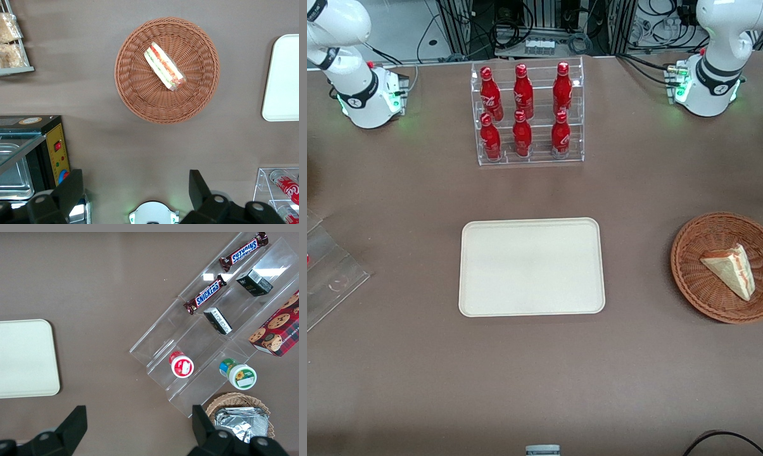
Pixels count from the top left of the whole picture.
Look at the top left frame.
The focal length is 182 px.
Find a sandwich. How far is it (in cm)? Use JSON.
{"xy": [163, 67], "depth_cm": 45.8}
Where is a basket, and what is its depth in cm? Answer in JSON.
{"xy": [135, 93], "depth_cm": 56.4}
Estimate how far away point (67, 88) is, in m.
0.576
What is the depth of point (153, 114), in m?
0.561
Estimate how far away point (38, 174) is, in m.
0.520
